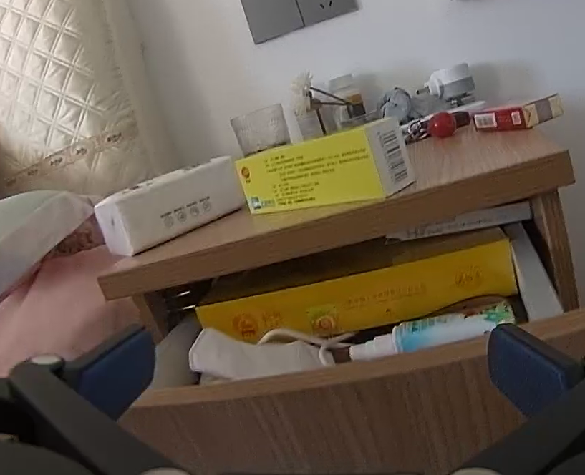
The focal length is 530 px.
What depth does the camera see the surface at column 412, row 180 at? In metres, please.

0.383 m or so.

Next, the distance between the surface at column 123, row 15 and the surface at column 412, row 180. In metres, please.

Best guess: 0.634 m.

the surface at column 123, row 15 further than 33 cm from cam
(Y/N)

Y

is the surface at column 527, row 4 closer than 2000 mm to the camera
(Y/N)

Y

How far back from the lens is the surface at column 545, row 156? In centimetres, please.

That's 32.7 cm.

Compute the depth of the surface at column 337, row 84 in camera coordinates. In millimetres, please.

It's about 744 mm away.

